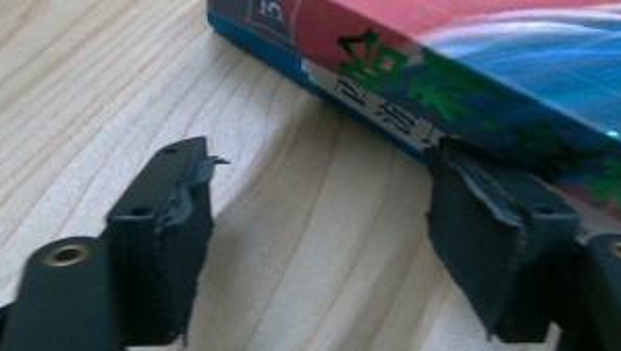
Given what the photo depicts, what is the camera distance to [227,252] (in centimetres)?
10.5

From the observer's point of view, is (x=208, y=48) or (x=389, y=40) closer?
(x=389, y=40)

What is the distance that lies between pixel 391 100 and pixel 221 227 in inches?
2.04

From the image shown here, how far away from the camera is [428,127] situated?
0.104 metres

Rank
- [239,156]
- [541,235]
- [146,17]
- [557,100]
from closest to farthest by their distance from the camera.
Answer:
[541,235] → [557,100] → [239,156] → [146,17]

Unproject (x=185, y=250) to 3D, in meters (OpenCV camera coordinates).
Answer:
(-0.022, 0.013, 0.077)

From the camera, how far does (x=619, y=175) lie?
89mm

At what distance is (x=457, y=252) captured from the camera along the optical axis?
85 mm

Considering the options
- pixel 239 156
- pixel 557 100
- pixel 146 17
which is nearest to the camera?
pixel 557 100

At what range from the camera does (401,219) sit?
4.47 inches

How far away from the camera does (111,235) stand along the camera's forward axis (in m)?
0.068

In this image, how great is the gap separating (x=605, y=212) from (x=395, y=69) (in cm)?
5.1

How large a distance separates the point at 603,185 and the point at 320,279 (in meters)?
0.062

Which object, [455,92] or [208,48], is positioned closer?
[455,92]

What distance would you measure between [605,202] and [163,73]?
0.370 feet

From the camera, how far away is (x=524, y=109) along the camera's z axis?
92 mm

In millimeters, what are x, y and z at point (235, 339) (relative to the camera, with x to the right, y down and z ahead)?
(-16, 35, 96)

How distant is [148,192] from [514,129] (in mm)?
70

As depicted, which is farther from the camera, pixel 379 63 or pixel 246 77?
pixel 246 77

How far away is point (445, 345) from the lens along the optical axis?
10.0 cm

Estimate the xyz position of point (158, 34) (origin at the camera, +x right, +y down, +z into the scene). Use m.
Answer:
(-0.046, -0.043, 0.136)

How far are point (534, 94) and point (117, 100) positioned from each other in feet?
0.337

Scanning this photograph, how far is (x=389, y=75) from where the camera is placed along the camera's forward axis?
0.351 ft
